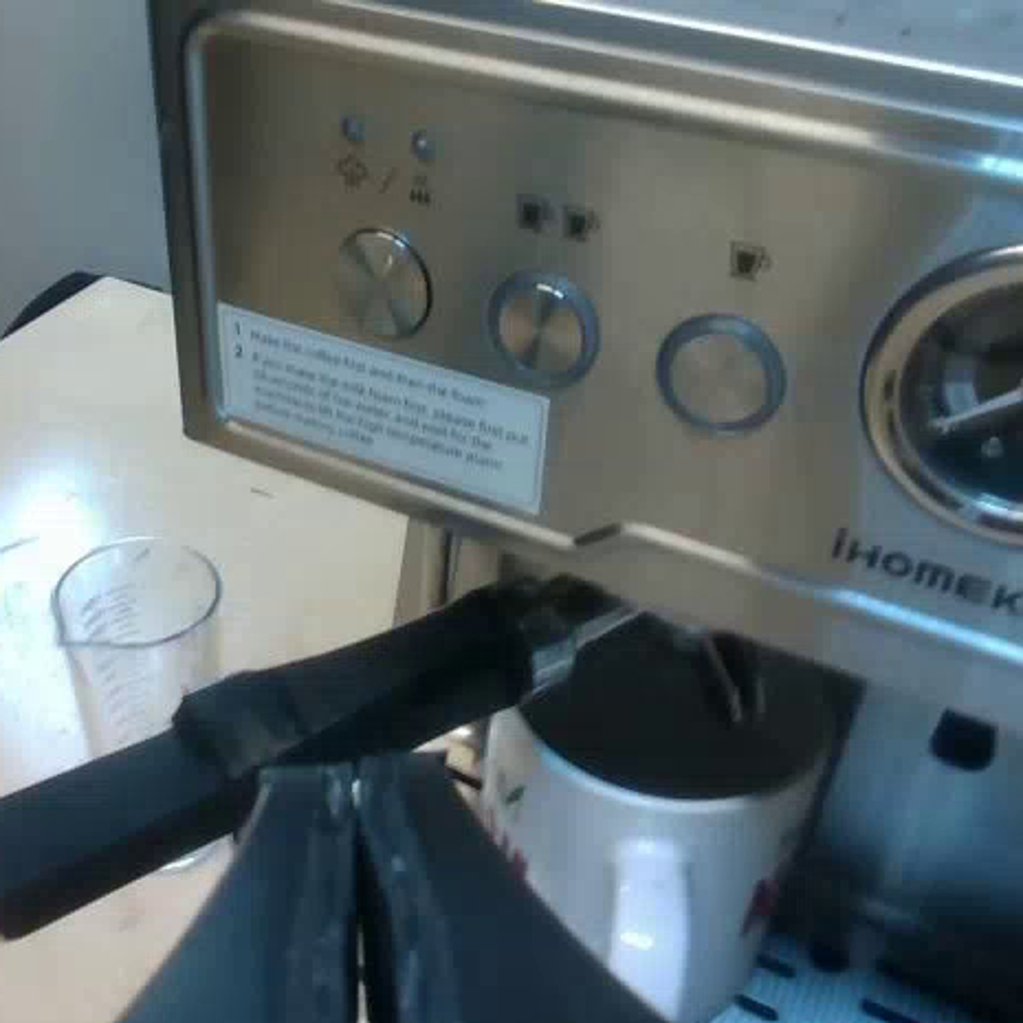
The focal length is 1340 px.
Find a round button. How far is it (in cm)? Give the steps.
Pixel: (381, 276)
Edges: (383, 232), (383, 335)
Size in pixels = 335 - 232 = 103 px
Actual size ~ 1.9 cm
Depth = focal length * actual size / size in pixels = 1340 * 1.9 / 103 = 24.7 cm
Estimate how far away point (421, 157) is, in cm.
21.6
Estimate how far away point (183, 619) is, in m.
0.438
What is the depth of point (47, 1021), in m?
0.424
